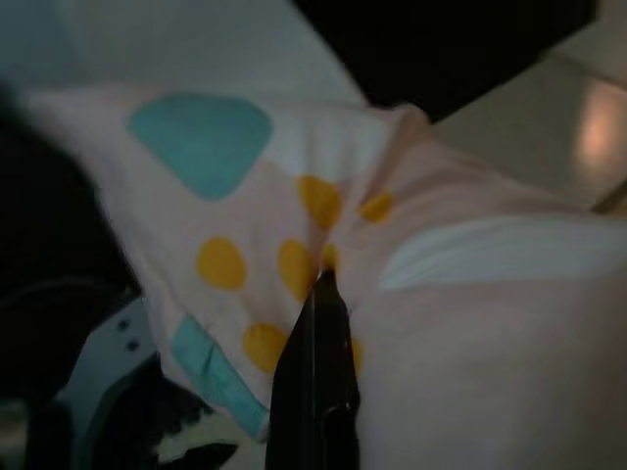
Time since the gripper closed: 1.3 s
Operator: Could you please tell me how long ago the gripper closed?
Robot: 1.3 s
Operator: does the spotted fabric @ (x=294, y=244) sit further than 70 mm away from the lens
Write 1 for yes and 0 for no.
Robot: 1
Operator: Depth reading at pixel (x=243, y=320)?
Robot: 104 mm.
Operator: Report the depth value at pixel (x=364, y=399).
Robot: 68 mm.
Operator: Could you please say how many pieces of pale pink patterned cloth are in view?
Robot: One
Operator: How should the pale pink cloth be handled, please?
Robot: Grip a fold and lift gently
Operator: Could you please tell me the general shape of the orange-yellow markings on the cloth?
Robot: Rounded, oval spots
